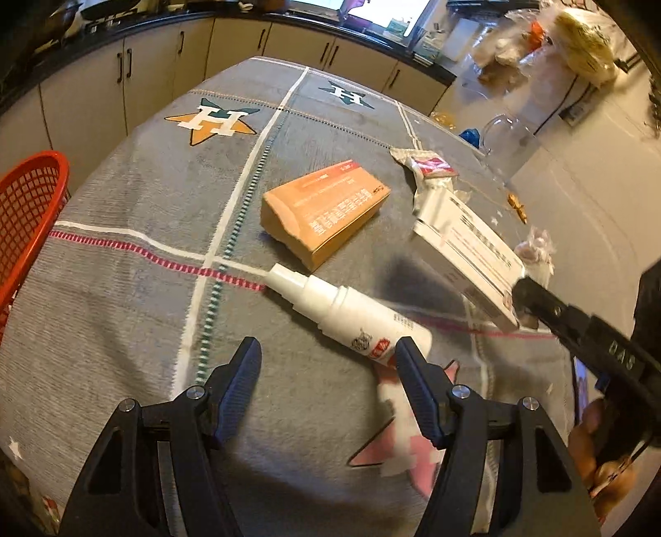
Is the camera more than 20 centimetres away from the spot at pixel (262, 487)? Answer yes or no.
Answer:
no
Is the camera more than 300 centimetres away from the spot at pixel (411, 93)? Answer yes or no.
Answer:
no
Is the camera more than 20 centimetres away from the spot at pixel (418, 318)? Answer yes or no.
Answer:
no
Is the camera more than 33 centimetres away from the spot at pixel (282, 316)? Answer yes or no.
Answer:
no
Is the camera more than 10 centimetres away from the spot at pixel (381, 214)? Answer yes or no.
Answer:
yes
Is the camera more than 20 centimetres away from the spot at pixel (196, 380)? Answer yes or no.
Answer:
no
